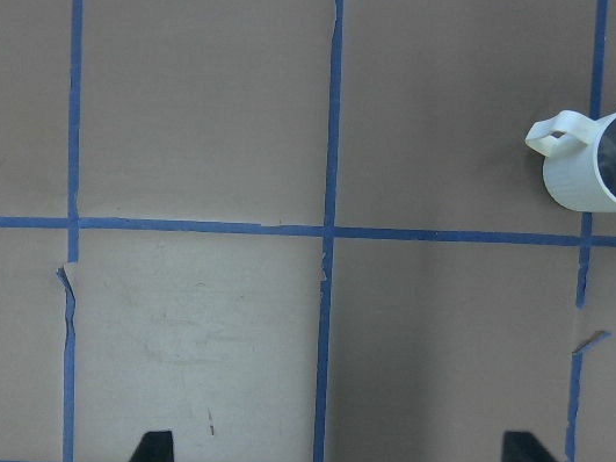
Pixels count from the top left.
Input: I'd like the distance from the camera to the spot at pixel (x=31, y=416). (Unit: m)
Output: 0.503m.
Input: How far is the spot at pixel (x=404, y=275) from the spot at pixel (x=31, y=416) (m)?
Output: 0.382m.
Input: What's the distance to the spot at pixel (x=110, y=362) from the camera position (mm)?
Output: 505mm.
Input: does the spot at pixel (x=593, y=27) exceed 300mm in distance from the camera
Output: Yes.
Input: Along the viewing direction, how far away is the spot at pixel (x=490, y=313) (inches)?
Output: 20.2in.
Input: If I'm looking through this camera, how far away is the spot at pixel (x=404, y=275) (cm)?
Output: 51.0cm.
